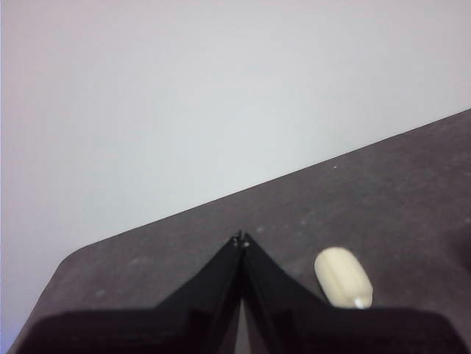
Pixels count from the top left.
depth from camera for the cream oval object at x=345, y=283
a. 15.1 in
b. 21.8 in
a

